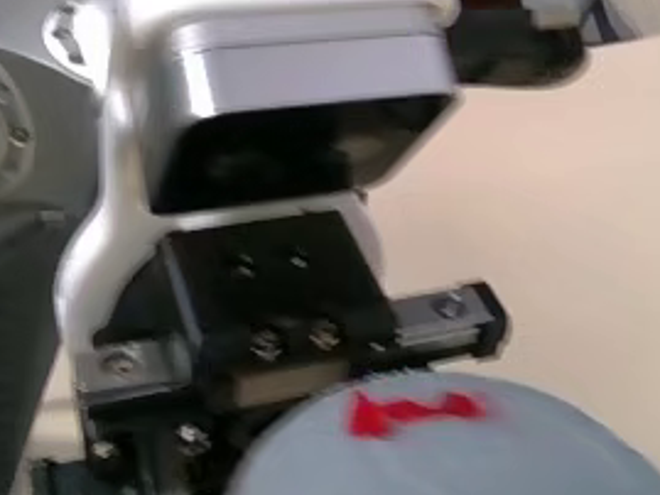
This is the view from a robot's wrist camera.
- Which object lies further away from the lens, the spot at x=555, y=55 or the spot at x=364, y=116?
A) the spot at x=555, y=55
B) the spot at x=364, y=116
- A) the spot at x=555, y=55
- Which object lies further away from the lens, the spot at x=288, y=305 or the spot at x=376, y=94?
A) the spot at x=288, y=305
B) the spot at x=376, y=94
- A) the spot at x=288, y=305
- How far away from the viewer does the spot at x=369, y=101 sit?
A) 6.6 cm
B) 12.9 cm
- B) 12.9 cm
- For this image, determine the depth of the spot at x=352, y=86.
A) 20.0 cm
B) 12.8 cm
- B) 12.8 cm
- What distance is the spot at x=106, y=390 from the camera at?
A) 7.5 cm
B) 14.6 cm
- B) 14.6 cm
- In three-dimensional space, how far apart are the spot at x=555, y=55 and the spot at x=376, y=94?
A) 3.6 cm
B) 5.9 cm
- B) 5.9 cm
